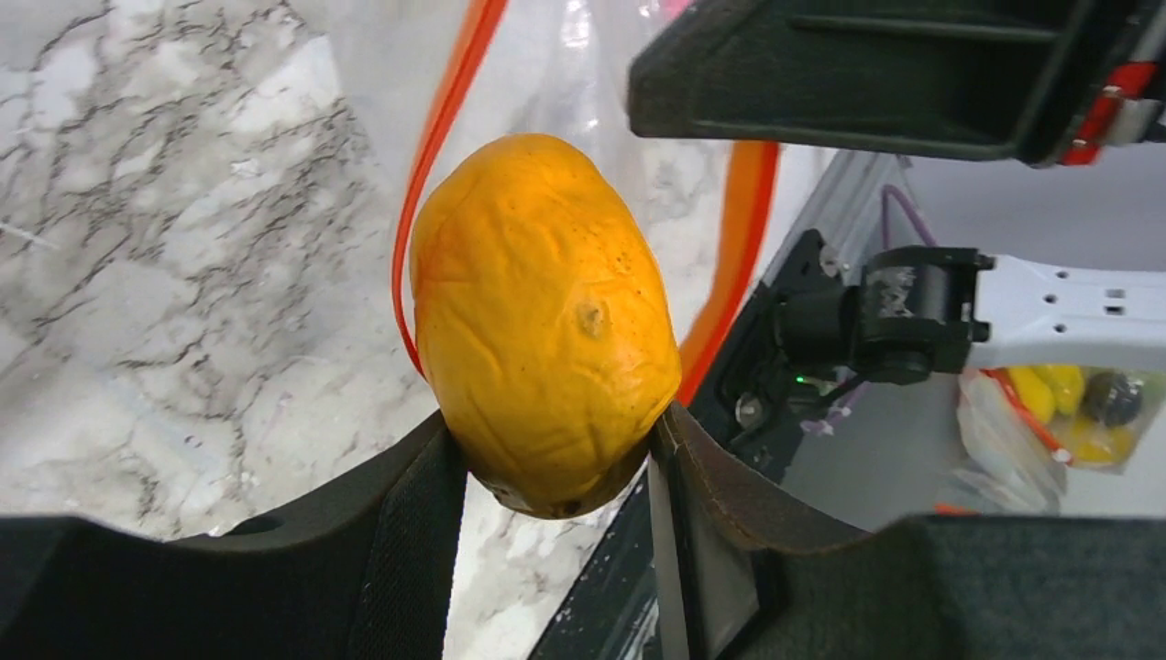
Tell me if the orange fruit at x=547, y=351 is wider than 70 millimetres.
nope
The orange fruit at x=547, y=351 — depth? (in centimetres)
Roughly 10.6 centimetres from the viewpoint.
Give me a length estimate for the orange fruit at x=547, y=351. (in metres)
It's 0.071 metres long.
